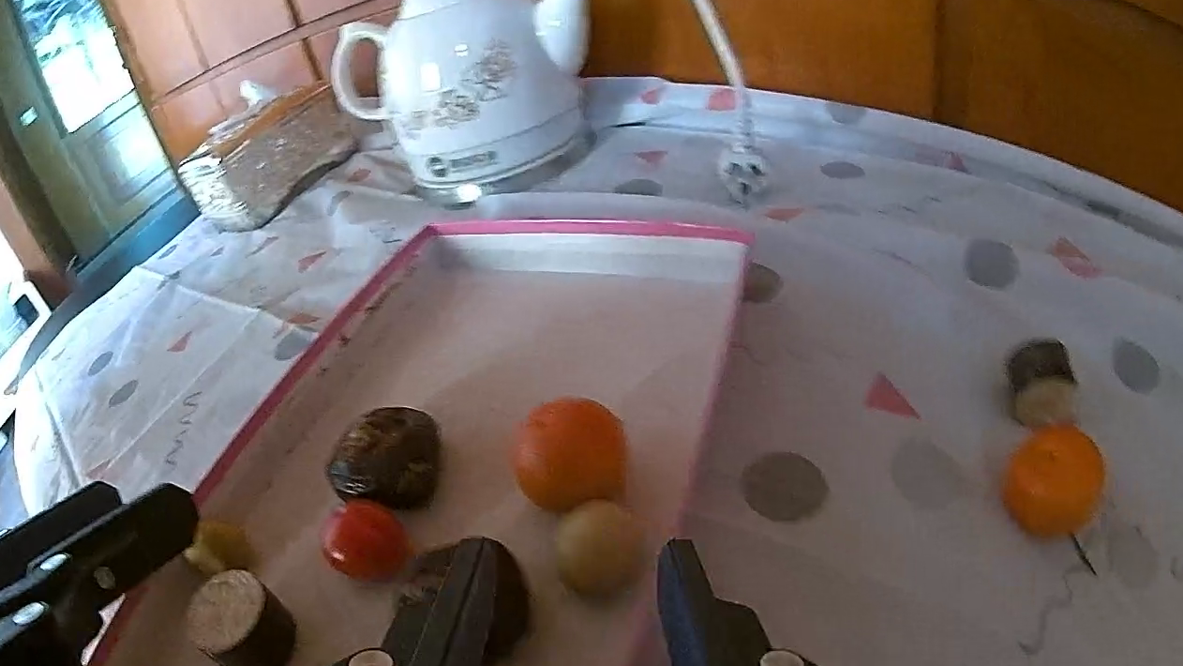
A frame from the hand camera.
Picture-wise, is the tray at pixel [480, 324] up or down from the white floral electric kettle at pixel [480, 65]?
Down.
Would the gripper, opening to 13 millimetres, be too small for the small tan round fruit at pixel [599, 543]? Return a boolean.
True
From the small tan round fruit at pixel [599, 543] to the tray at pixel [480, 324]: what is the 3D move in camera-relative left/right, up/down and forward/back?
54 millimetres left, 79 millimetres up, 122 millimetres forward.
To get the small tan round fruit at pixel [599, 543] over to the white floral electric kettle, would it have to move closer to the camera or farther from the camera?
Farther.
